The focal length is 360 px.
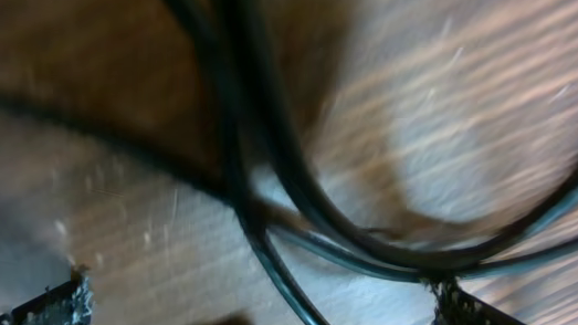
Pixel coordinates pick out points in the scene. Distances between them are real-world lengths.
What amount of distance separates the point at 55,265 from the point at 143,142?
44mm

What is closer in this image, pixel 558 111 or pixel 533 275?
pixel 558 111

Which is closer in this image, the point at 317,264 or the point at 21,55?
the point at 21,55

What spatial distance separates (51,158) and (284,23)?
0.057 metres

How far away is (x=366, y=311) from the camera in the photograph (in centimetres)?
11.7

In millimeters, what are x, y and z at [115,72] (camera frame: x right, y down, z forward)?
(-34, -18, 68)

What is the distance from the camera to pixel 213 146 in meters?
0.080

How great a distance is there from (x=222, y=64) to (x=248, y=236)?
4.4 centimetres

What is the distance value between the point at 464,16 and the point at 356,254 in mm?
65

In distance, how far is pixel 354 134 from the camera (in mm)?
84

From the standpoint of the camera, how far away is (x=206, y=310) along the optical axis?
10.4 cm

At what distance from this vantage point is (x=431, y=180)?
0.312 ft

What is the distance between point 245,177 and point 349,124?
0.027 metres

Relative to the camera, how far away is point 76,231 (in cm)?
8.4

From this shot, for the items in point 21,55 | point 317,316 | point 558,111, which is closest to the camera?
point 21,55

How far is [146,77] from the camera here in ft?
0.230

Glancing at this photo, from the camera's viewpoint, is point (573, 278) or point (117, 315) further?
point (573, 278)

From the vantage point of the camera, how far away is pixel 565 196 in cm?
10.5

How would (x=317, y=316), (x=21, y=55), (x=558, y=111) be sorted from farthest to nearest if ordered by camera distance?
(x=317, y=316), (x=558, y=111), (x=21, y=55)

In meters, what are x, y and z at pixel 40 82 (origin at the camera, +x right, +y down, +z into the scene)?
(-0.048, -0.016, 0.067)

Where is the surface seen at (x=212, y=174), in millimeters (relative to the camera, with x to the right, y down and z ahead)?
(-18, 3, 83)

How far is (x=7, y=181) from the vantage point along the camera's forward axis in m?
0.075
